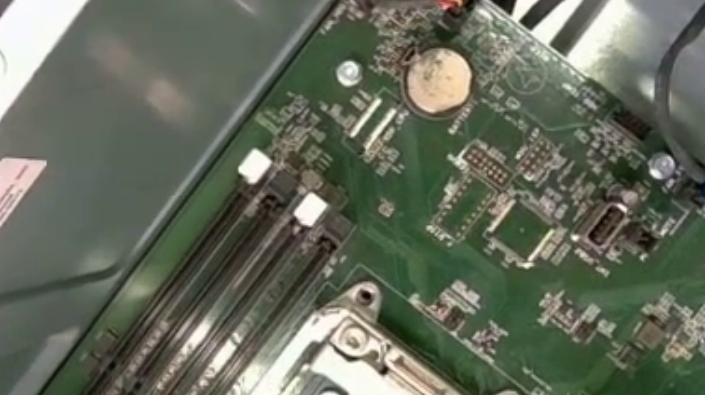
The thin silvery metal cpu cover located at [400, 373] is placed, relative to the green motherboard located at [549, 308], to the left in this shot.
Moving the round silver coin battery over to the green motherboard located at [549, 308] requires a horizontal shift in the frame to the right.
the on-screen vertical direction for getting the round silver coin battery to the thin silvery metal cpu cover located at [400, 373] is down
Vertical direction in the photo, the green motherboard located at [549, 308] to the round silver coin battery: up.
